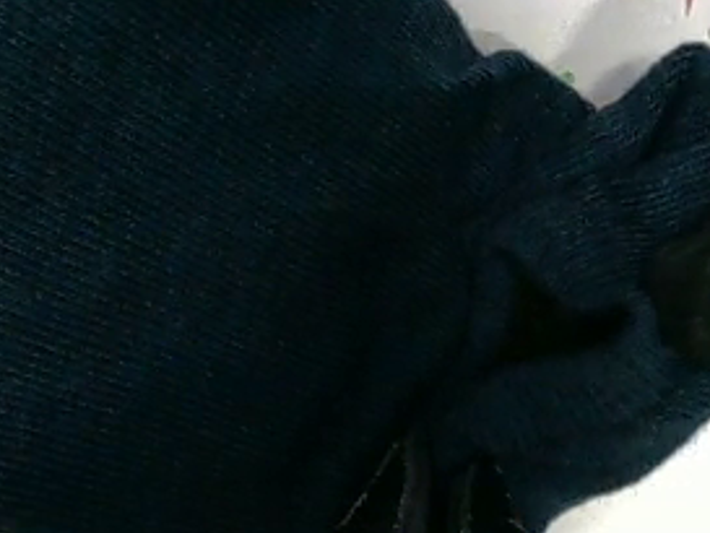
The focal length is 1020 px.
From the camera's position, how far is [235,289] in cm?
13.1

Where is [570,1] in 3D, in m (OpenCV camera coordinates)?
(0.033, -0.040, 0.155)

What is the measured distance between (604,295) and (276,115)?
1.87 inches

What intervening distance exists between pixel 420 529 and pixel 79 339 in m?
0.046

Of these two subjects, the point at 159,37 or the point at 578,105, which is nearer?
the point at 159,37

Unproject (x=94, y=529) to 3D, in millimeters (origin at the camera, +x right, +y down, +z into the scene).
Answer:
(-32, 32, 128)

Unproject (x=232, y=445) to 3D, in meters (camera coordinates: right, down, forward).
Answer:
(-0.015, 0.023, 0.133)

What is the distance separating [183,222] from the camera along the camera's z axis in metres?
0.128

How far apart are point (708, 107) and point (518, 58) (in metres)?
0.027

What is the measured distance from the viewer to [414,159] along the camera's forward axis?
0.139m

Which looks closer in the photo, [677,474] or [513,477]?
[513,477]

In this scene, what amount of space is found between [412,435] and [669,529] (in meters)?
0.066

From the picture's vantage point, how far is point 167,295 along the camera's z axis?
0.418 ft

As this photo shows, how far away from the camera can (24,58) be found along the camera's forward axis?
11.8cm

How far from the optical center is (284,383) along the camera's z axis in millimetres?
135

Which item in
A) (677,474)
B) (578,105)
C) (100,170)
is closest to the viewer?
(100,170)

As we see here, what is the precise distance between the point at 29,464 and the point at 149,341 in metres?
0.019

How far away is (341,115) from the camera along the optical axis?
134 mm

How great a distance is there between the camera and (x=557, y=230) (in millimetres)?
132

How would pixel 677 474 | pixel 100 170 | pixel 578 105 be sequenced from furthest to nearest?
pixel 677 474 > pixel 578 105 > pixel 100 170

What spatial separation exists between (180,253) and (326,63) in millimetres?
30

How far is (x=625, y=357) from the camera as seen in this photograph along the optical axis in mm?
127

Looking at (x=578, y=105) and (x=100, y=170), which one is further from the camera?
(x=578, y=105)
